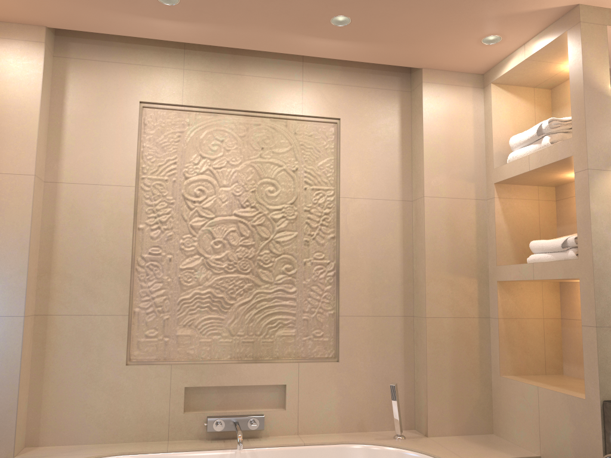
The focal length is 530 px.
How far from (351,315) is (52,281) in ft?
4.92

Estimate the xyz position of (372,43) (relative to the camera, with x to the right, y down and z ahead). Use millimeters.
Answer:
(334, -926, 2636)

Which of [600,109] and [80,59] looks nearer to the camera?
[600,109]

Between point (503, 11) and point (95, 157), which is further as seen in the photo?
point (95, 157)

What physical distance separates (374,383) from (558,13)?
78.1 inches

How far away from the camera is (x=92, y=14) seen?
240 cm

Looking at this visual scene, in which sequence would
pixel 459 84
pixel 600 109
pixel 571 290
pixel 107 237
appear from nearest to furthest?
pixel 600 109 < pixel 107 237 < pixel 571 290 < pixel 459 84

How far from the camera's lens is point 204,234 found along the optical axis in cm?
274

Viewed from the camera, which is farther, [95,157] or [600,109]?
[95,157]

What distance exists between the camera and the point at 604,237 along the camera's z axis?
2.15 meters

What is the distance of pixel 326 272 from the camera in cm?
285

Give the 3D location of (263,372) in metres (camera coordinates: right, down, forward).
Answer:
(-0.21, 0.73, 2.69)

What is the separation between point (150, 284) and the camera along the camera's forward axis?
2645 mm

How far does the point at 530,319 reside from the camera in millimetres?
2800

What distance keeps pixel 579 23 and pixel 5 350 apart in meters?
2.86

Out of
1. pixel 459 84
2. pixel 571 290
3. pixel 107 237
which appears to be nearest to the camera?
pixel 107 237

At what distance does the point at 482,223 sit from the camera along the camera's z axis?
2.89m

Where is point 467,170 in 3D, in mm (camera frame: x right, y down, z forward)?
(890, -323, 2907)

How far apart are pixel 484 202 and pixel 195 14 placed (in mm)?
1769

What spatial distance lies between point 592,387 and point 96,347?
219 centimetres

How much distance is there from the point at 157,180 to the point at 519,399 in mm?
2094

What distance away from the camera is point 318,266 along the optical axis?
9.34 ft

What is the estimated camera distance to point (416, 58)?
9.18 feet
